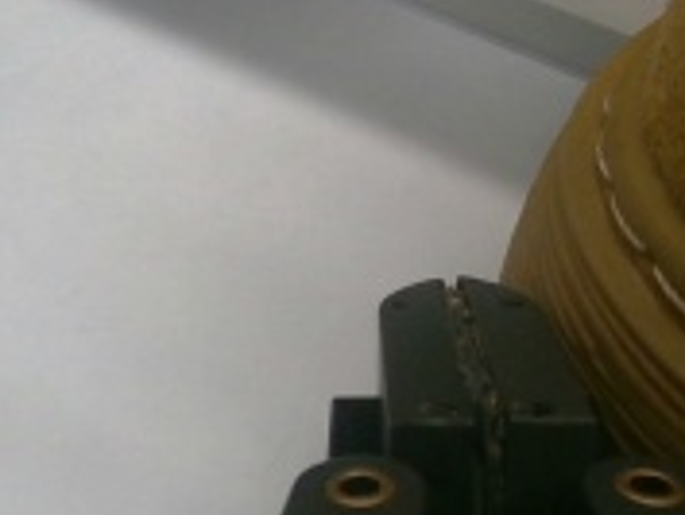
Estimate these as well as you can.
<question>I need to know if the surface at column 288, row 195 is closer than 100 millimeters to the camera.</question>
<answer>no</answer>
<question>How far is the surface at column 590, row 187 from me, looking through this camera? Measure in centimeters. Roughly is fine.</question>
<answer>8</answer>
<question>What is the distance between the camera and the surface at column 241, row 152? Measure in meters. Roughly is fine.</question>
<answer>0.17</answer>
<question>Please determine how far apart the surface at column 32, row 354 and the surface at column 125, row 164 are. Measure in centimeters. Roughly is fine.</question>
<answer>4</answer>
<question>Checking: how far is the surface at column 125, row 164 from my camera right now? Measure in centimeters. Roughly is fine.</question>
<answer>17</answer>
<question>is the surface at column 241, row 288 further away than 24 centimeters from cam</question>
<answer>no</answer>
